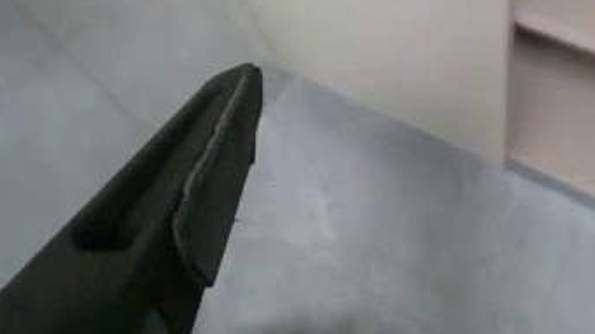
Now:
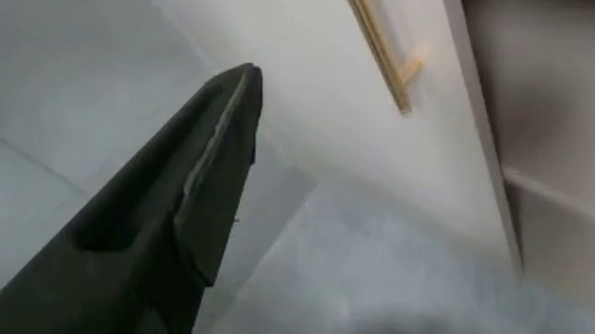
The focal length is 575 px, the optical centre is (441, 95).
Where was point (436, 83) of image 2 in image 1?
out of view
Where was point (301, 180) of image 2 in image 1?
[273, 80]
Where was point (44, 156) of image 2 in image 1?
out of view
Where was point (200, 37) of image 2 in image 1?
out of view
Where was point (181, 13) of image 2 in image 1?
out of view
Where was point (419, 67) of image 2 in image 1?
out of view
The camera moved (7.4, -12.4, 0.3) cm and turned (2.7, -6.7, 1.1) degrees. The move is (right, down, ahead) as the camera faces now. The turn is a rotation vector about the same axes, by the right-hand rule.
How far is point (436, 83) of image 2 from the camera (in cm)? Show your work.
In image 1: out of view, so can't triangulate
Depth ≈ 43.0 cm
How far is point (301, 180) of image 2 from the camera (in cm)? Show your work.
In image 1: (273, 80)
Lens distortion: small
Without the rotation = (273, 80) rotated by (-2.7, 6.7, -1.1) degrees = (344, 110)
Disparity in y = 110 - 180 = -70 px
Pixels from centre = 110 - 95 = 15 px
Depth = (focal length · move down - pixels from centre · move ahead) / disparity = (575 · (-12.4) - 15 · 0.3) / (-70) = (-7130 - 4.5) / (-70) = -7134.5 / (-70) = 101.9 cm
